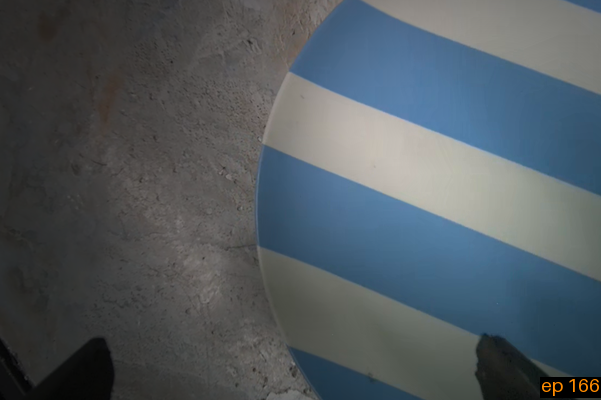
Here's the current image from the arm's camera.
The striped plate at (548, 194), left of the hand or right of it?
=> right
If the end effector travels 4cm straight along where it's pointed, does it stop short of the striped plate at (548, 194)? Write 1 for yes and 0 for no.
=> 1
